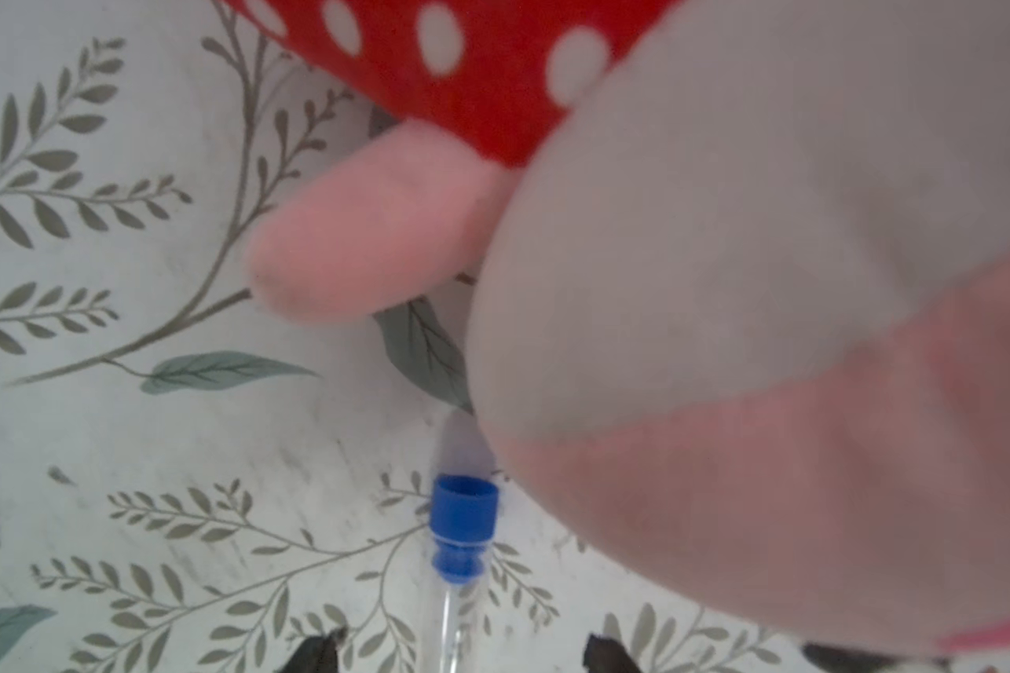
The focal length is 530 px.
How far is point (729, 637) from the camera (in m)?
0.133
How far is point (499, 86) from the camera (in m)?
0.069
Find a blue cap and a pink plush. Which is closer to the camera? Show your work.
Blue cap: pixel (463, 504), depth ≈ 11.7 cm
Pink plush: pixel (820, 160), depth ≈ 4.8 cm
Comparison: 4.8 < 11.7
Answer: pink plush
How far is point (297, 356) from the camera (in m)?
0.127
